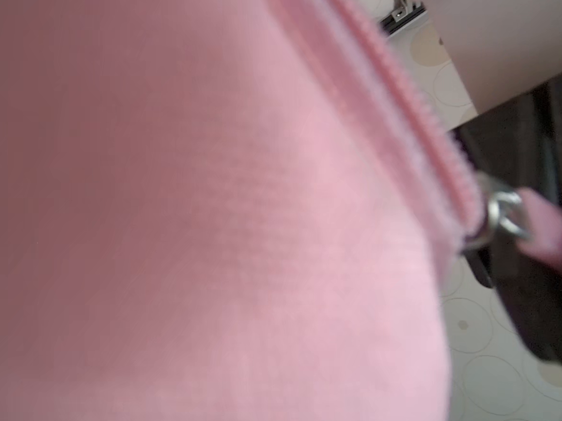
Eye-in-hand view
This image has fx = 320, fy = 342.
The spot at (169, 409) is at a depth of 0.064 meters.
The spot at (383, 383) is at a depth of 0.070 meters.
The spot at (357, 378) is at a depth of 0.068 meters.
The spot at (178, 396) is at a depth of 0.064 meters.
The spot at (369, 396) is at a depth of 0.070 meters.
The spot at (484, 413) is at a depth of 0.690 meters.
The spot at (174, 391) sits 0.063 meters from the camera.
